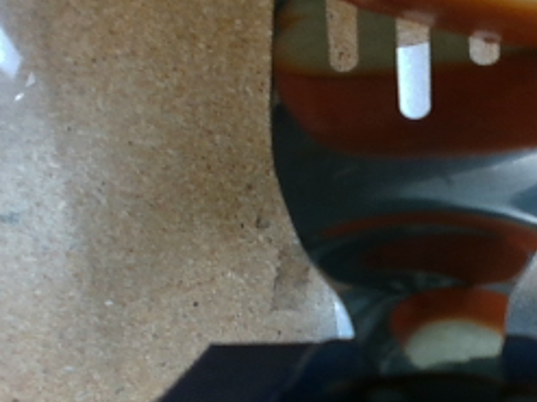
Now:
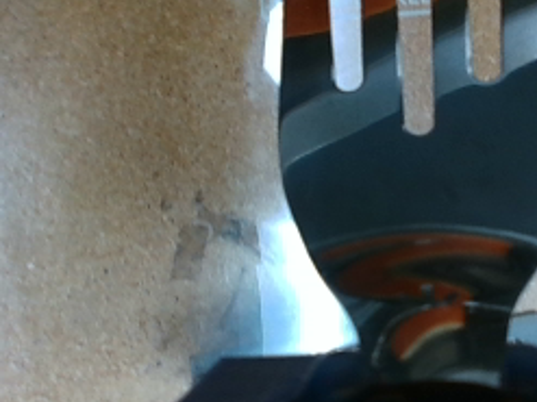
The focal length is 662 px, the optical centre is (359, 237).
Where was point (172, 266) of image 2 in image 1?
[272, 294]
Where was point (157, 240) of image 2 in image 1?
[253, 264]
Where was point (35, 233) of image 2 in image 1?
[113, 264]
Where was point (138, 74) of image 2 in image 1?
[223, 67]
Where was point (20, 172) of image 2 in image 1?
[92, 193]
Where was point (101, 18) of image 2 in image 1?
[176, 1]
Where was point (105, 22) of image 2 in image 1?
[181, 6]
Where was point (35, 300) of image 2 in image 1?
[117, 343]
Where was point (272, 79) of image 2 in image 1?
hidden
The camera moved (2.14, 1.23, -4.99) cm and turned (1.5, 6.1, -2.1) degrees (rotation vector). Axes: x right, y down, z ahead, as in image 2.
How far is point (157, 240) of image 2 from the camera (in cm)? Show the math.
Same point in image 1: (253, 264)
Lens distortion: small
Corrected for the turn = (253, 264) rotated by (-1.5, -6.1, 2.1) degrees = (178, 277)
Parallax in y = 277 - 240 = 37 px
Pixels from centre = 277 - 237 = 40 px
Depth = (focal length * move down - pixels from centre * move ahead) / parallax = (662 * 1.23 - 40 * (-4.99)) / 37 = (814.26 - (-199.6)) / 37 = 1013.86 / 37 = 27.4 cm
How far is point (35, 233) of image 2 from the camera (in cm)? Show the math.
Same point in image 1: (113, 264)
Lens distortion: small
Corrected for the turn = (113, 264) rotated by (-1.5, -6.1, 2.1) degrees = (28, 272)
Parallax in y = 272 - 233 = 39 px
Pixels from centre = 272 - 237 = 35 px
Depth = (focal length * move down - pixels from centre * move ahead) / parallax = (662 * 1.23 - 35 * (-4.99)) / 39 = (814.26 - (-174.65)) / 39 = 988.91 / 39 = 25.4 cm
